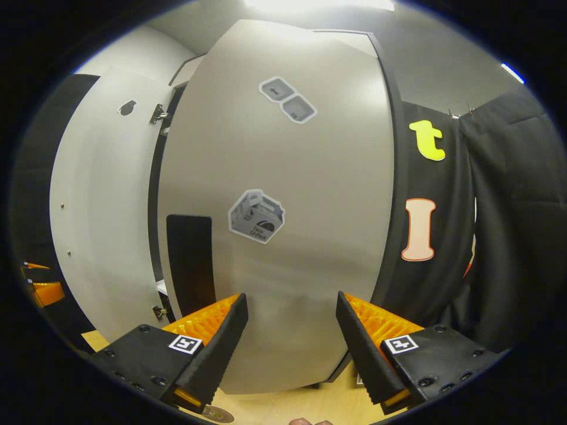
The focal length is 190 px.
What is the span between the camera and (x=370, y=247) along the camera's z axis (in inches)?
7.92

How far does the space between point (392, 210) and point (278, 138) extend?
0.16 meters

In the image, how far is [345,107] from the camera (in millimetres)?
189

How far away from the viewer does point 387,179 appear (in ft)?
0.63

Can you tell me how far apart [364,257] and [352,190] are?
0.294 feet

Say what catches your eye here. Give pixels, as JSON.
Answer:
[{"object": "ceiling light", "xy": [321, 3]}]

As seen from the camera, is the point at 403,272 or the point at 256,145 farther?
the point at 403,272

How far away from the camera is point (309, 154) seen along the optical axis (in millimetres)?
199

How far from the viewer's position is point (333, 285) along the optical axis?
0.685 feet

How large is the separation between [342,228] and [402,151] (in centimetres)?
13.1

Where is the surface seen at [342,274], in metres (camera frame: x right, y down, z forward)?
(0.071, 0.085, 0.207)

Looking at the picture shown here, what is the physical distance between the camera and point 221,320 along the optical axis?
0.10m

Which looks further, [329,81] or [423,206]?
[423,206]

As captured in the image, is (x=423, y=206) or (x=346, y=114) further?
(x=423, y=206)

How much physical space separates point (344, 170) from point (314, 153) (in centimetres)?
3.9

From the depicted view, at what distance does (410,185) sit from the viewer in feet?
2.27

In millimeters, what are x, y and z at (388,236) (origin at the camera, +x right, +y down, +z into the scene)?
(125, 33, 197)

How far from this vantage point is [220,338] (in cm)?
8.1
